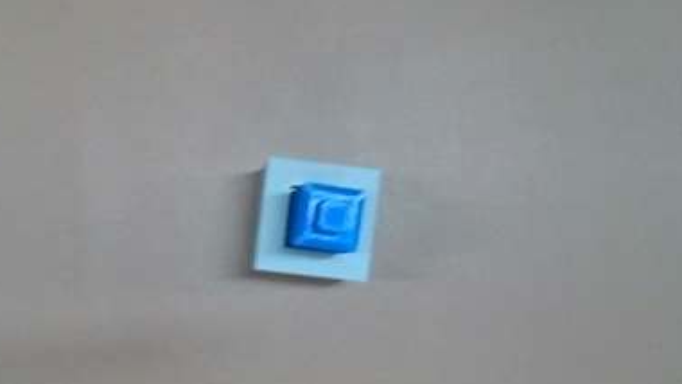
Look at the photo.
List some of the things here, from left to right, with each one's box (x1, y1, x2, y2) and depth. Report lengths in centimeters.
light blue square block: [253, 158, 380, 282]; 55.8 cm
blue plastic cube: [285, 183, 366, 255]; 54.0 cm

